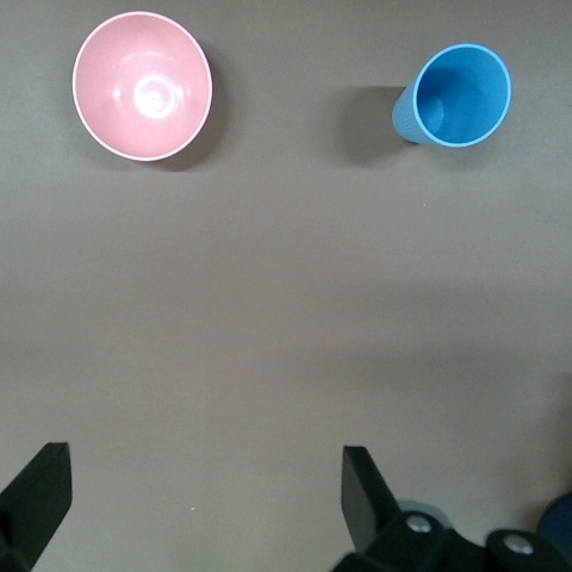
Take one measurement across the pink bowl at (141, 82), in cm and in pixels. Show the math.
Actual span ≈ 13.7 cm
Edges: (73, 86), (211, 86)
Apparent span = 211 - 73 = 138 px
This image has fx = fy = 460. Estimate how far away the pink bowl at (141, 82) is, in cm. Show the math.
Depth = focal length × actual span / apparent span = 460 × 13.7 / 138 = 45.7 cm
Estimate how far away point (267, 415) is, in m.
0.571
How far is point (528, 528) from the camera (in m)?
0.596
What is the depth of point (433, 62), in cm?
40.1
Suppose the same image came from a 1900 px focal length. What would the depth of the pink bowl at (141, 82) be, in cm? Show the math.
Depth = focal length × actual span / apparent span = 1900 × 13.7 / 138 = 188.6 cm
